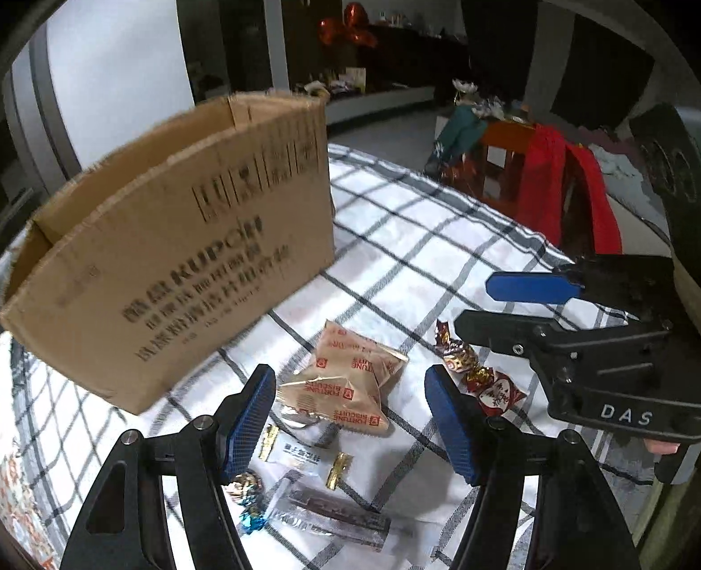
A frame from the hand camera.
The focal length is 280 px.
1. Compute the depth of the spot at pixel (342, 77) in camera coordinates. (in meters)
2.021 m.
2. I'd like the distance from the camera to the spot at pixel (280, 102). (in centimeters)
16.7 cm.
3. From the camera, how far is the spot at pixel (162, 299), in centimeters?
13.3 cm.
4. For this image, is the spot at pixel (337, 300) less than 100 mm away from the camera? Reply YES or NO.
NO.
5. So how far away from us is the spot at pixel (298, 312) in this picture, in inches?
8.8 in.
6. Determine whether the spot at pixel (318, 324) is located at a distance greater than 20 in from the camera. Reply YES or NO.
NO.
